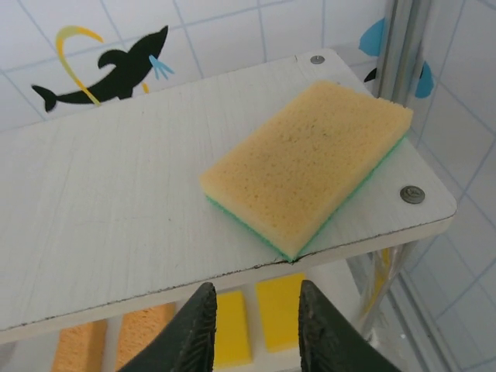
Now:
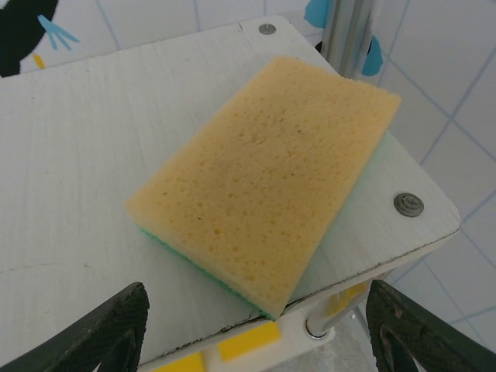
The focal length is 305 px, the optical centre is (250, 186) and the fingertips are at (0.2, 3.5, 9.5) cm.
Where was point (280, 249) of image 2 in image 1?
[297, 209]
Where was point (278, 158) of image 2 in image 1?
[305, 152]
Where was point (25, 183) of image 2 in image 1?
[135, 167]
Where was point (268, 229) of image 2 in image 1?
[291, 196]
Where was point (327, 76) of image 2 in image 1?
[354, 95]
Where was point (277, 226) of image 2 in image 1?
[297, 195]
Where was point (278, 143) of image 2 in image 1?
[307, 142]
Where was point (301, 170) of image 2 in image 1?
[321, 160]
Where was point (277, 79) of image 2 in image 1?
[314, 97]
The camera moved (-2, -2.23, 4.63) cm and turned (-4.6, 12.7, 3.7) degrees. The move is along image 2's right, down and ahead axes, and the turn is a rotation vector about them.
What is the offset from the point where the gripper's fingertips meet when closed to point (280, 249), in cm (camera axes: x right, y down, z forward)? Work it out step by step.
Match in image 1: (297, 209)
Lens distortion: small
Corrected for the turn = (297, 209) rotated by (4.6, -12.7, -3.7) degrees = (230, 183)
Parallax in y = 183 − 249 = -66 px
Pixels from centre = 183 − 186 = -3 px
Depth = (focal length × move down − pixels from centre × move ahead) / parallax = (305 × (-2.23) − (-3) × 4.63) / (-66) = (-680.15 − (-13.89)) / (-66) = -666.26 / (-66) = 10.1 cm
Right of the camera = (x − centre x) × depth / focal length = (280 − 250) × 10.1 / 305 = 1.0 cm
Down from the camera = (y − centre y) × depth / focal length = (249 − 186) × 10.1 / 305 = 2.1 cm
From the fingertips = (right, down, depth) − fingertips = (1.0, 2.1, 10.1) − (0.2, 3.5, 9.5) = (0.8, -1.4, 0.6) cm
Would closing now pinch that exact spot? maybe
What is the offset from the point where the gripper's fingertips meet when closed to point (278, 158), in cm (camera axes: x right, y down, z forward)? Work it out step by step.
Match in image 1: (305, 152)
Lens distortion: small
Corrected for the turn = (305, 152) rotated by (4.6, -12.7, -3.7) degrees = (234, 126)
Parallax in x = 234 − 278 = -44 px
Pixels from centre = 234 − 250 = -16 px
Depth = (focal length × move right − pixels from centre × move ahead) / parallax = (305 × (-2) − (-16) × 4.63) / (-44) = (-610 − (-74.08)) / (-44) = -535.92 / (-44) = 12.2 cm
Right of the camera = (x − centre x) × depth / focal length = (278 − 250) × 12.2 / 305 = 1.1 cm
Down from the camera = (y − centre y) × depth / focal length = (158 − 186) × 12.2 / 305 = -1.1 cm
From the fingertips = (right, down, depth) − fingertips = (1.1, -1.1, 12.2) − (0.2, 3.5, 9.5) = (0.9, -4.6, 2.7) cm
Would closing now pinch that exact spot? no
